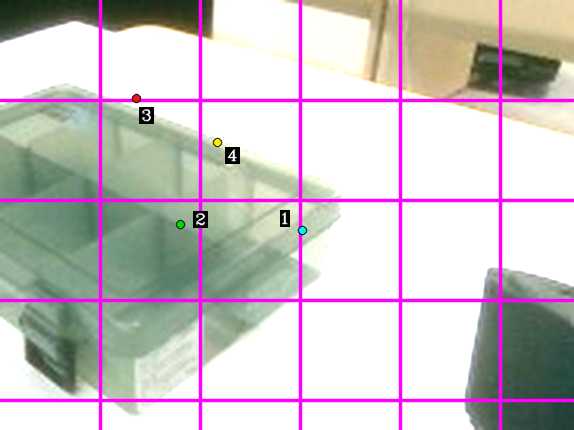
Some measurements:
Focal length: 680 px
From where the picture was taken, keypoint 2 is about 0.279 m away.
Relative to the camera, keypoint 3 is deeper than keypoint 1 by 0.211 m.
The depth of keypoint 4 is 0.346 m.
